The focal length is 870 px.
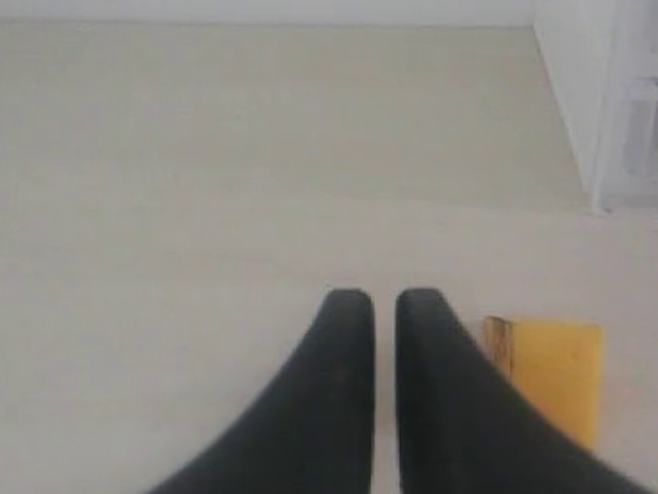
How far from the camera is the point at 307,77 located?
23.95 inches

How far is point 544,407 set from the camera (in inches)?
13.51

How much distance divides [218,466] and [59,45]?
2.103ft

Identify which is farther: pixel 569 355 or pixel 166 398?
pixel 166 398

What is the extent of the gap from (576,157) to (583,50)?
64mm

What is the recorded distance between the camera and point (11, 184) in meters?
0.51

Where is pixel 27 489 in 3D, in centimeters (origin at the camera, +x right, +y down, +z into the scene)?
(-11.0, 8.8, 34.7)

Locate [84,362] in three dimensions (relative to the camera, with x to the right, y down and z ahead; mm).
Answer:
(-105, 49, 398)

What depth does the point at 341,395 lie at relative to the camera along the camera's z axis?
0.287 feet

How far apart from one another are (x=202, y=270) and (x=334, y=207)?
83mm

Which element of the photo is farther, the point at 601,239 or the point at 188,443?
the point at 601,239

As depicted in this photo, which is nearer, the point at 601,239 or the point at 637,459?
the point at 637,459

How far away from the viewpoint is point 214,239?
0.46 m

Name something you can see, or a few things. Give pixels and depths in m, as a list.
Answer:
- sponge (560, 373): 0.338 m

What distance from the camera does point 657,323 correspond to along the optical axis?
1.312ft

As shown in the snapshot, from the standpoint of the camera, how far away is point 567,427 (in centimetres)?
34.5

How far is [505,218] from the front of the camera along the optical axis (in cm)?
46.8

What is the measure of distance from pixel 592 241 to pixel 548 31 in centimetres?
20.4
